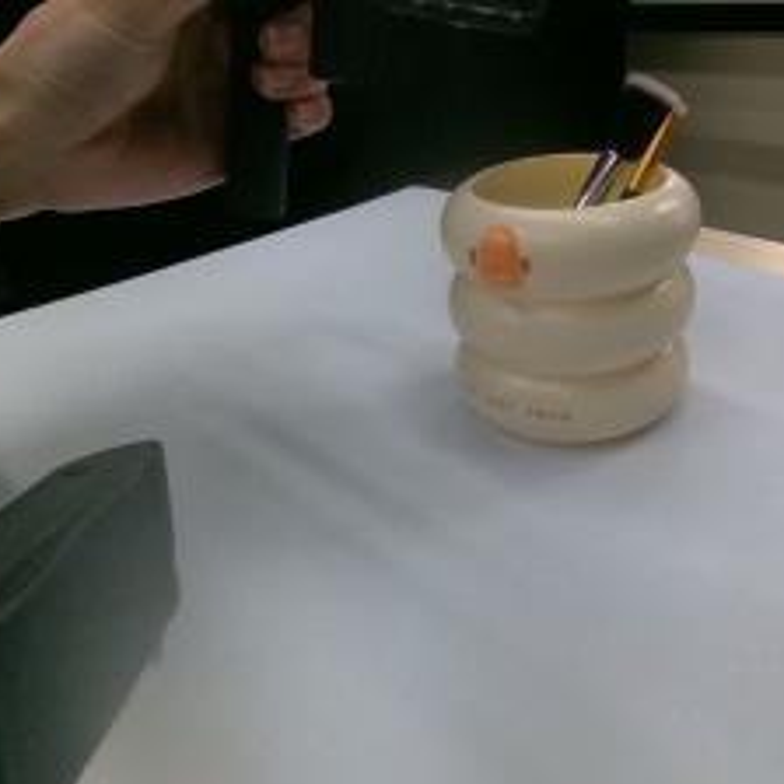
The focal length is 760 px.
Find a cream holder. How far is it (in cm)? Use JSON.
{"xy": [572, 281], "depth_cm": 27.2}
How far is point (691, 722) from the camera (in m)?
0.204
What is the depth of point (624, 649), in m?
0.227
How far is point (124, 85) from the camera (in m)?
0.272
